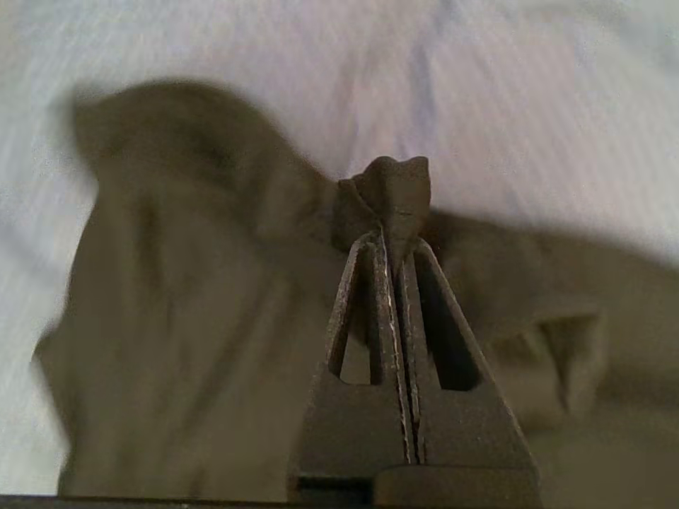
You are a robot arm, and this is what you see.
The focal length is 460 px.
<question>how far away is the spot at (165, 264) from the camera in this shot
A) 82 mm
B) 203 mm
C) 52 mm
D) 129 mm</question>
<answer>B) 203 mm</answer>
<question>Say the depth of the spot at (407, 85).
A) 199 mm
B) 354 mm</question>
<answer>A) 199 mm</answer>
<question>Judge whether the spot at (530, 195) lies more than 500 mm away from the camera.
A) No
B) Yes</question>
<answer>A) No</answer>
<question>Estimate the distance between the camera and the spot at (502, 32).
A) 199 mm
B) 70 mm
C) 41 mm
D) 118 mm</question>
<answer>A) 199 mm</answer>
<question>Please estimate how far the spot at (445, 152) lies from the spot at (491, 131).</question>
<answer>23 mm</answer>
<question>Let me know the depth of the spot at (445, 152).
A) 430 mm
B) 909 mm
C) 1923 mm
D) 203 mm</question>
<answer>D) 203 mm</answer>
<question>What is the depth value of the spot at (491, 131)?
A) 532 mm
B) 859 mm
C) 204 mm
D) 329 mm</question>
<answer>C) 204 mm</answer>
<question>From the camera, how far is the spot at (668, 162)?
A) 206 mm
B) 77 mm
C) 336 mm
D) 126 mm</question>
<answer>A) 206 mm</answer>
